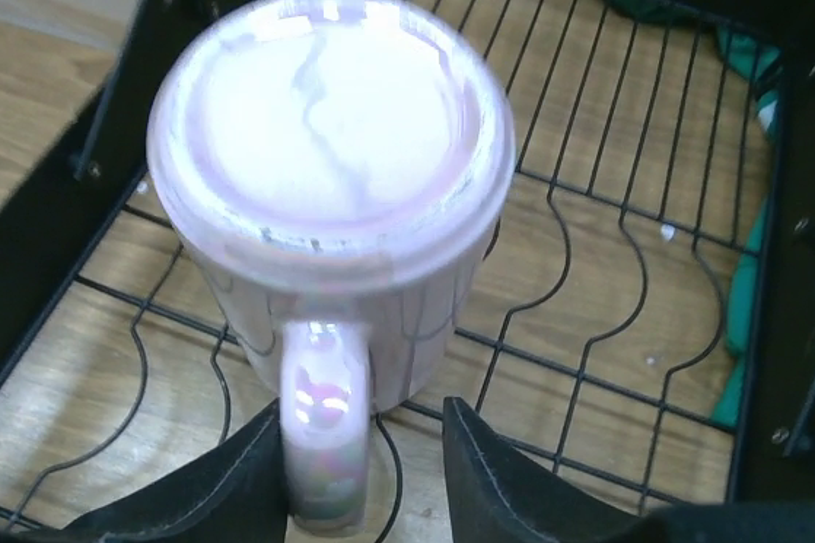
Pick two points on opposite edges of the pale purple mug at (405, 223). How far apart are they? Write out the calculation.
Physical size: about 7.4 cm
Edge pixels: (218, 303), (511, 179)
Size in pixels = sqrt((511 - 218)^2 + (303 - 179)^2) = 318 px
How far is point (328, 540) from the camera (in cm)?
22.5
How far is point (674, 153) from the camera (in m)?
0.310
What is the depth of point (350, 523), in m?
0.137
